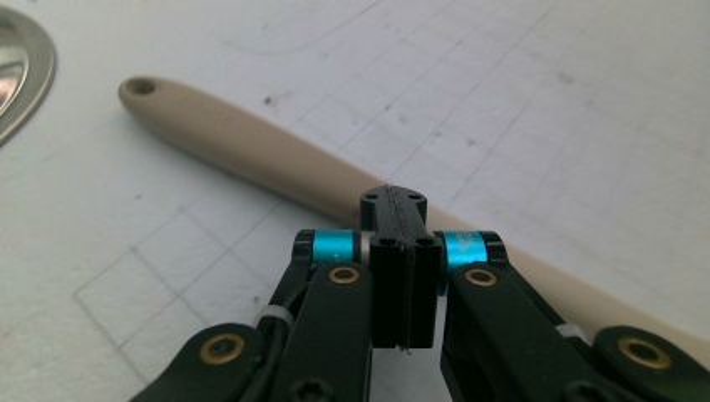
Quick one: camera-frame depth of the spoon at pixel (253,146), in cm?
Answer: 11.3
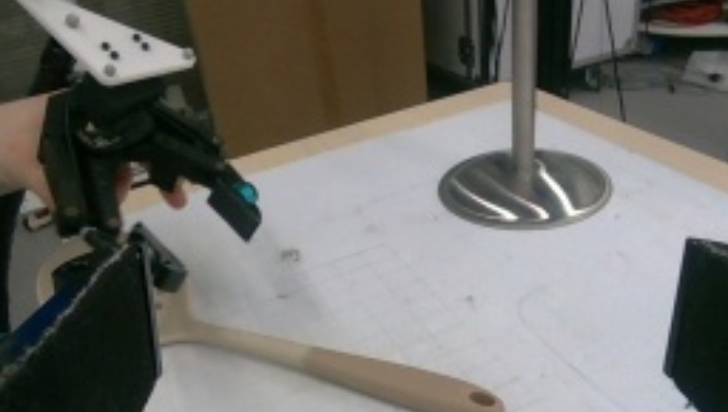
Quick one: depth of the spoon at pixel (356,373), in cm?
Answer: 35.6
